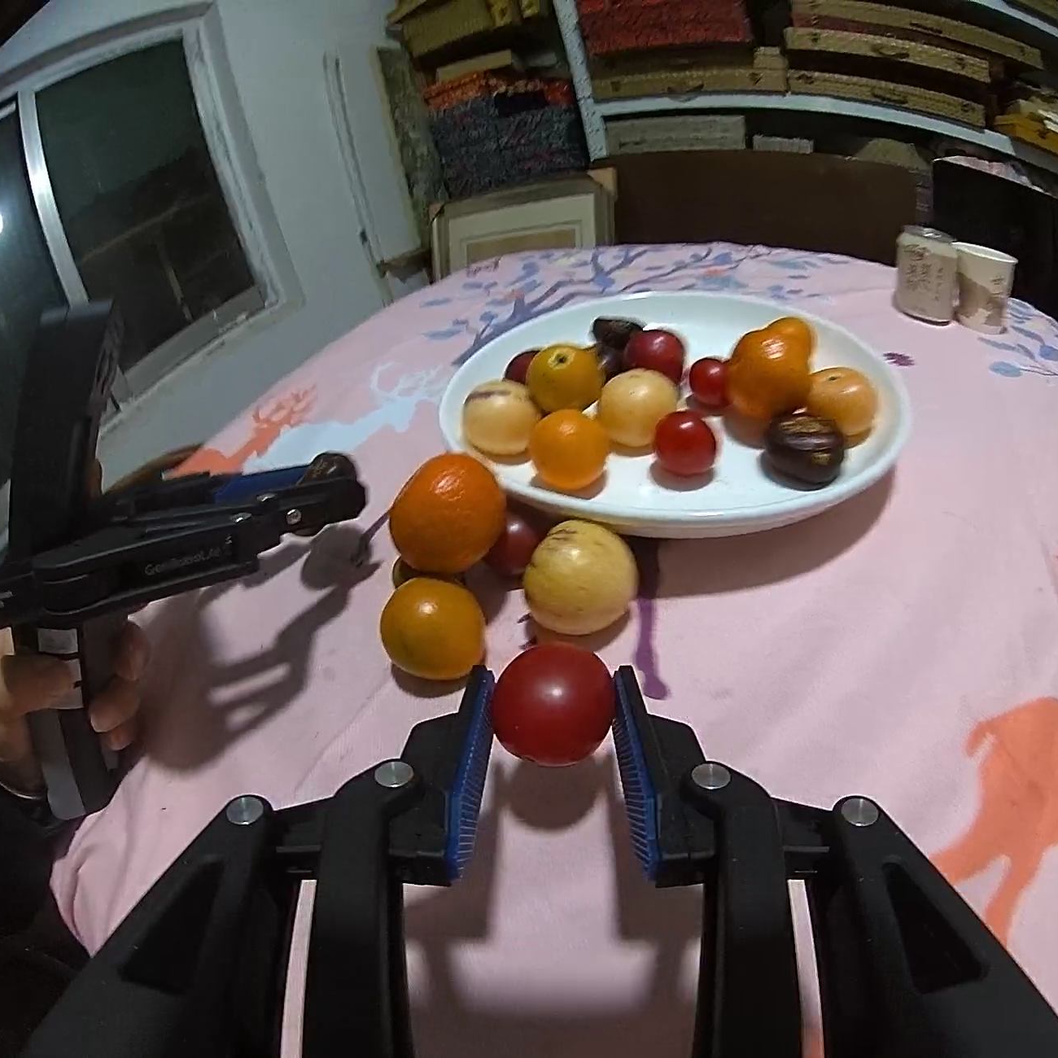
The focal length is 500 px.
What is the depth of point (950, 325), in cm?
33.9
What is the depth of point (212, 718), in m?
0.182
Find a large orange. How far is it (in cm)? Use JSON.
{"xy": [444, 519], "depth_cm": 16.4}
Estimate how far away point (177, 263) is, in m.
0.912
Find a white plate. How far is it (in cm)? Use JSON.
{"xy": [738, 479], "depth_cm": 21.9}
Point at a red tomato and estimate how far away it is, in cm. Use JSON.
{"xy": [553, 699], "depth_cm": 10.8}
